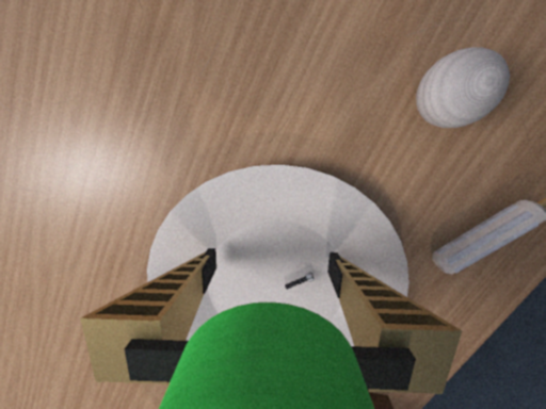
the plate near (277, 240) vs the ball near (463, 87), which is further away
plate
What's the straight distance from the ball near (463, 87) over to the plate near (277, 240) (cm)? Number only.
14.8
How far off is the screwdriver near (490, 235) from whoever took this picture (cm)? Number only.
16.3
